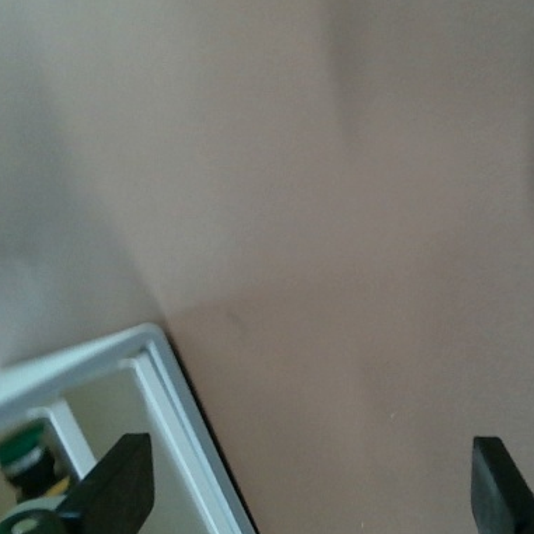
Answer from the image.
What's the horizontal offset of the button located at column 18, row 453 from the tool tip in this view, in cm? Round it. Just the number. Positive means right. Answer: -20
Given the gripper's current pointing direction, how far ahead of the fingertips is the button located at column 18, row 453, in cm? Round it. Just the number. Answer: 18
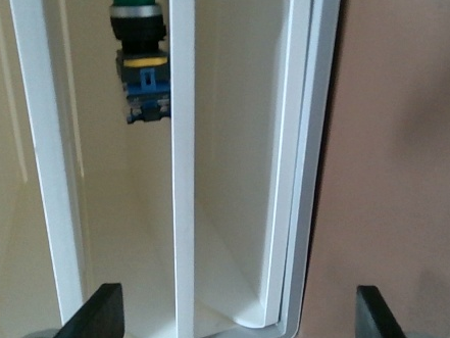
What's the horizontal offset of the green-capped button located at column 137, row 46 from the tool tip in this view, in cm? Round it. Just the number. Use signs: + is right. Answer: -6
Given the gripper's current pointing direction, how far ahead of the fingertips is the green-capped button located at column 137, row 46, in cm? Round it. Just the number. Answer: 7
